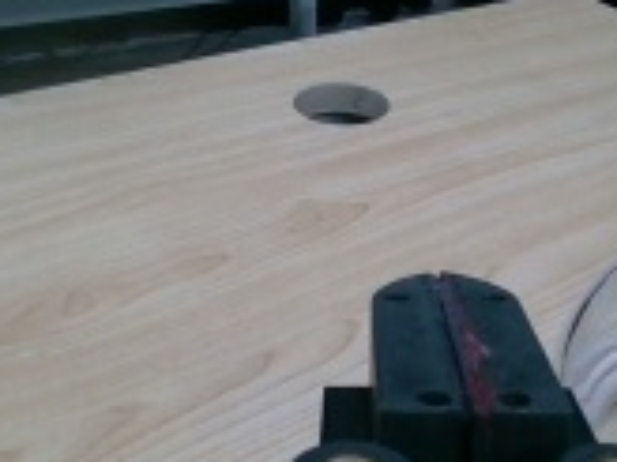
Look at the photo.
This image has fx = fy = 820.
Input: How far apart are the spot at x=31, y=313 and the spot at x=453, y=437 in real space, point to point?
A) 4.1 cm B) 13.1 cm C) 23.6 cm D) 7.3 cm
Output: C) 23.6 cm
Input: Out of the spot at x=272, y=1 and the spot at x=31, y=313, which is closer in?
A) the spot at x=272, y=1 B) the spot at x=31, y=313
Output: B) the spot at x=31, y=313
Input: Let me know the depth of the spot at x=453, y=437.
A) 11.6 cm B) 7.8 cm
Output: B) 7.8 cm
